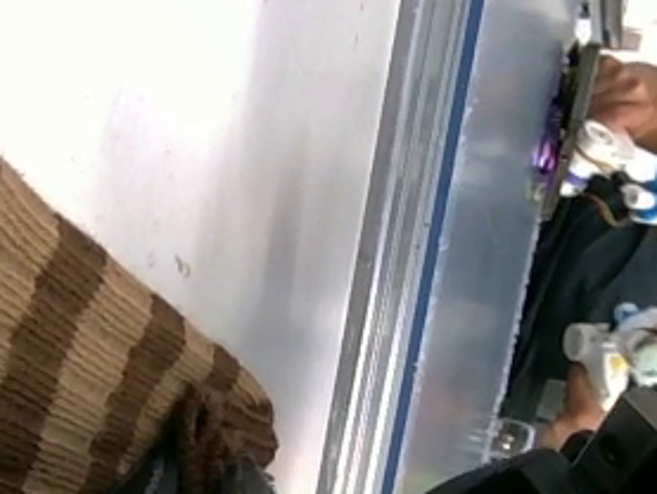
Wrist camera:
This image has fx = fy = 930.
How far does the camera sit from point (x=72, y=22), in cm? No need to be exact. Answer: 11
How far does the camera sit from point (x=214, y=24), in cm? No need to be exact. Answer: 14
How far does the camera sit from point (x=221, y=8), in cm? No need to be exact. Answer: 14
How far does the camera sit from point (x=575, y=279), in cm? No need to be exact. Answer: 114
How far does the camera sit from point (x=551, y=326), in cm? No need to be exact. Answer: 114
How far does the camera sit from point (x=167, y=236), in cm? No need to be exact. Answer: 14
